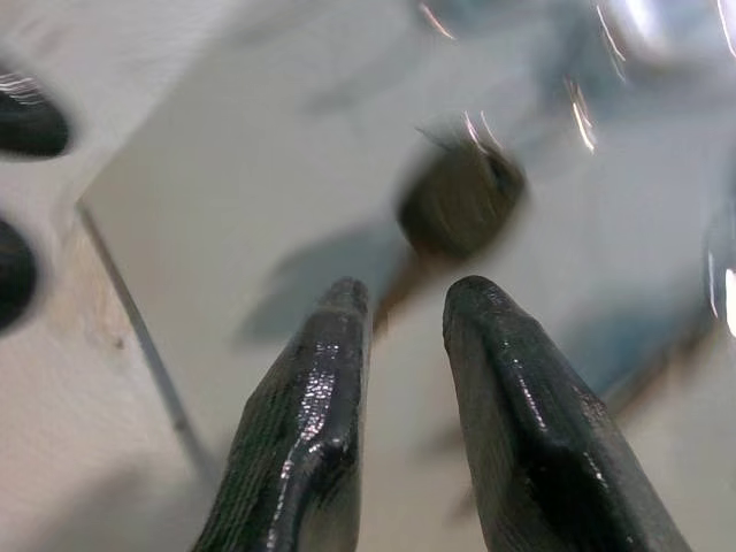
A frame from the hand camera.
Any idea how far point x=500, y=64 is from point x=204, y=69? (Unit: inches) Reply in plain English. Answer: The vector from point x=500, y=64 to point x=204, y=69 has a length of 5.3 in.
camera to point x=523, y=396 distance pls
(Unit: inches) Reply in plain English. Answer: From where the picture was taken, point x=523, y=396 is about 2.5 in away.
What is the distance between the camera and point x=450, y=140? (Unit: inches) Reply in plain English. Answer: From the lens, point x=450, y=140 is about 5.5 in away.
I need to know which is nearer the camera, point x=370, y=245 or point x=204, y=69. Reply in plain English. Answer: When point x=370, y=245 and point x=204, y=69 are compared by distance to the camera, the closer is point x=370, y=245.
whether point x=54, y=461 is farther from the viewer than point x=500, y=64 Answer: yes
